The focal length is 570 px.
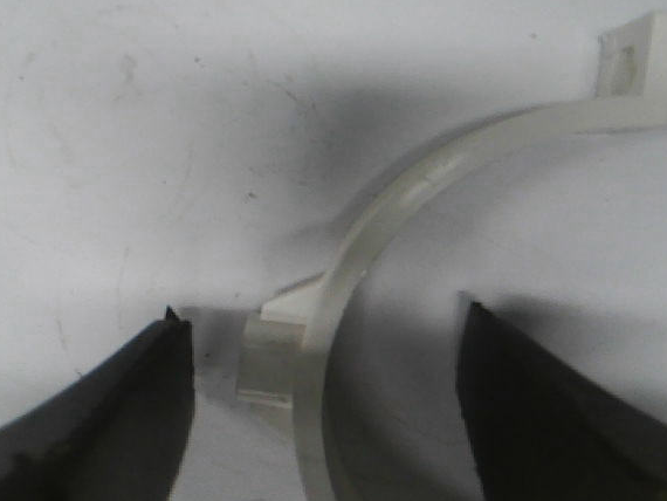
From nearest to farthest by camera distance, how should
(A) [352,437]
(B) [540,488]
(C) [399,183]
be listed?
(B) [540,488] < (C) [399,183] < (A) [352,437]

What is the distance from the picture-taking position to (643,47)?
0.357 feet

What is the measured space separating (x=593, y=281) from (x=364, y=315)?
51mm

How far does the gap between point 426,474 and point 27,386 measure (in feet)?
0.310

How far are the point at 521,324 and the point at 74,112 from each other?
110mm

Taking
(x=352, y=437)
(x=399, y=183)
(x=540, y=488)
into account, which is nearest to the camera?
(x=540, y=488)

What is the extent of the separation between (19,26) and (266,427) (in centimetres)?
10.6

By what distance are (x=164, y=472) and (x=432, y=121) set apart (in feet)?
0.287

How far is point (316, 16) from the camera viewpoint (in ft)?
0.403

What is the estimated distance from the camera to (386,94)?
125 mm

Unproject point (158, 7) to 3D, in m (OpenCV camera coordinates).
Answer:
(-0.038, -0.053, 0.123)

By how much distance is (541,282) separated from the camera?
129mm

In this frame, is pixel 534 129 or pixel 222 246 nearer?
pixel 534 129

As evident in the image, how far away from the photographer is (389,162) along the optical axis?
0.126 metres

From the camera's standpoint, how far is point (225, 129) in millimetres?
126

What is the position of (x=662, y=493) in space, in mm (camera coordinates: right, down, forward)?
(36, 27, 65)

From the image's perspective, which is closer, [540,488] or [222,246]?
[540,488]

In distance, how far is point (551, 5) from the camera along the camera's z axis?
0.122m

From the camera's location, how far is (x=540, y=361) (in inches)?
3.84

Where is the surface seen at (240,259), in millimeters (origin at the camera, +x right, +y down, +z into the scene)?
(-21, 2, 130)

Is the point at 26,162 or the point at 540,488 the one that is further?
the point at 26,162

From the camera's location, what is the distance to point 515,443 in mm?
99

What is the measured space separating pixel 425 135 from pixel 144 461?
0.276 feet
